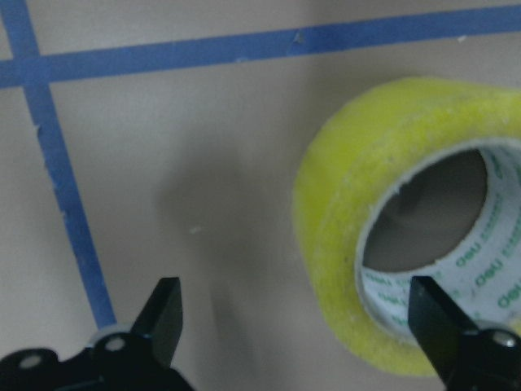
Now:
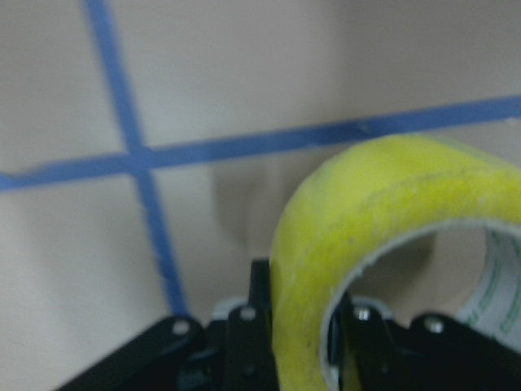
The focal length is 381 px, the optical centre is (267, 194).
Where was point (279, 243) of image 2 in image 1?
[307, 173]
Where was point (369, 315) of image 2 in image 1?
on the gripper
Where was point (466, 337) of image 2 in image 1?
on the gripper
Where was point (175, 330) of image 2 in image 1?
on the gripper
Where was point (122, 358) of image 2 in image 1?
on the gripper
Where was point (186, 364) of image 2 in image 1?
on the gripper
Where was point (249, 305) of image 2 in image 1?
on the gripper
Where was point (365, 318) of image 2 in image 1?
on the gripper
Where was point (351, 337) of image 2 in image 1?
on the gripper
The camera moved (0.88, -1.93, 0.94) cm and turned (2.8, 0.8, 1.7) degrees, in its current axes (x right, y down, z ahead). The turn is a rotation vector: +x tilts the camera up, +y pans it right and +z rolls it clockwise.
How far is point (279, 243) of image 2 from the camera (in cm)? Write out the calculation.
Same point in image 1: (307, 173)
Lens distortion: small
Corrected for the turn = (307, 173) rotated by (-2.8, -0.8, -1.7) degrees = (301, 191)
Parallax in y = 191 − 243 = -52 px
Pixels from centre = 191 − 194 = -3 px
Depth = (focal length × move down − pixels from centre × move ahead) / parallax = (381 × (-1.93) − (-3) × 0.94) / (-52) = (-735.33 − (-2.82)) / (-52) = -732.51 / (-52) = 14.1 cm
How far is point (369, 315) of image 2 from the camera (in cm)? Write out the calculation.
Same point in image 1: it moves with the camera, so can't triangulate
Depth ≈ 11.2 cm
